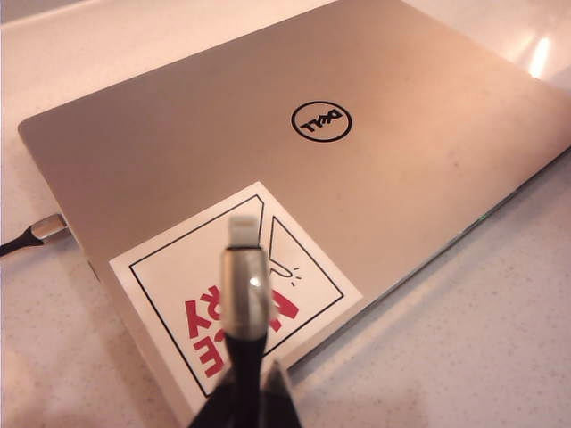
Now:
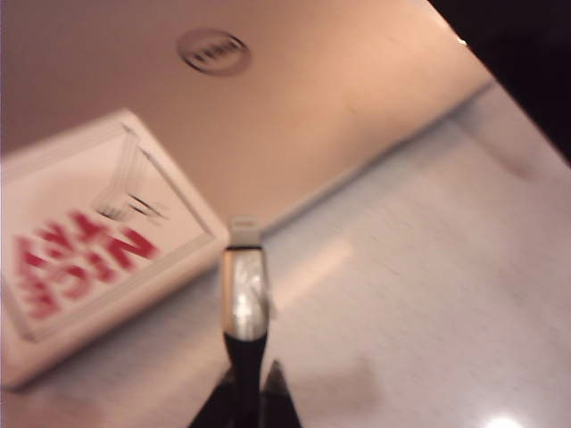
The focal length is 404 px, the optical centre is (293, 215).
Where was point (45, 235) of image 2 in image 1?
[204, 298]
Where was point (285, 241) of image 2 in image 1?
[405, 296]
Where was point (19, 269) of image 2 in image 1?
[186, 329]
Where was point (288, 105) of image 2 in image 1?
[395, 165]
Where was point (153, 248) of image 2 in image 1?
[294, 307]
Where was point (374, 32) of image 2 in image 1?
[467, 87]
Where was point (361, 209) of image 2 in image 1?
[476, 261]
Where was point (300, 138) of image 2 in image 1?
[410, 196]
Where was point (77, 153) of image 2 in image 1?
[220, 223]
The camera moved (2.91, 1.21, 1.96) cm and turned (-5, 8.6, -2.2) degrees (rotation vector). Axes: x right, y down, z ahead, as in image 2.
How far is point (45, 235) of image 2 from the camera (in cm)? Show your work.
Match in image 1: (204, 298)
Lens distortion: small
With the camera's turn undone = (204, 298) rotated by (5, -8.6, 2.2) degrees = (137, 260)
Disparity in x = 137 - 45 = 92 px
Pixels from centre = 137 - 293 = -156 px
Depth = (focal length * move right - pixels from centre * move ahead) / disparity = (404 * 2.91 - (-156) * 1.96) / 92 = (1175.64 - (-305.76)) / 92 = 1481.4 / 92 = 16.1 cm
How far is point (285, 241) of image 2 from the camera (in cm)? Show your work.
Match in image 1: (405, 296)
Lens distortion: small
With the camera's turn undone = (405, 296) rotated by (5, -8.6, 2.2) degrees = (338, 261)
Disparity in x = 338 - 285 = 53 px
Pixels from centre = 338 - 293 = 45 px
Depth = (focal length * move right - pixels from centre * move ahead) / disparity = (404 * 2.91 - 45 * 1.96) / 53 = (1175.64 - 88.2) / 53 = 1087.44 / 53 = 20.5 cm
